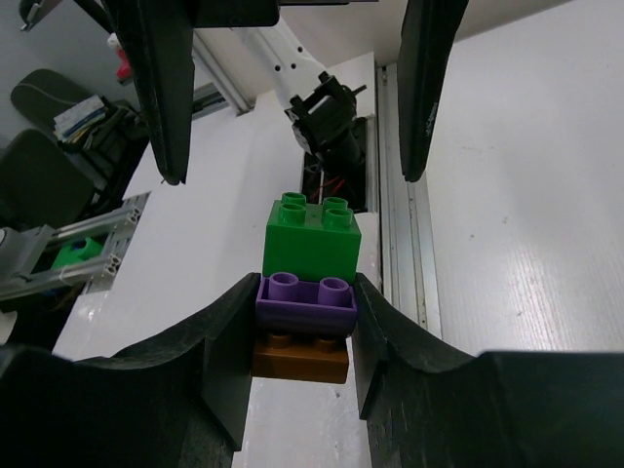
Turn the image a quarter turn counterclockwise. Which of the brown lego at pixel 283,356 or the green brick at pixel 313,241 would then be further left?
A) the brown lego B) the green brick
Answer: B
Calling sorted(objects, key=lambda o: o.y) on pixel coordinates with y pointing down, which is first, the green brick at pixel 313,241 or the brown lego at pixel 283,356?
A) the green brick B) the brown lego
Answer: A
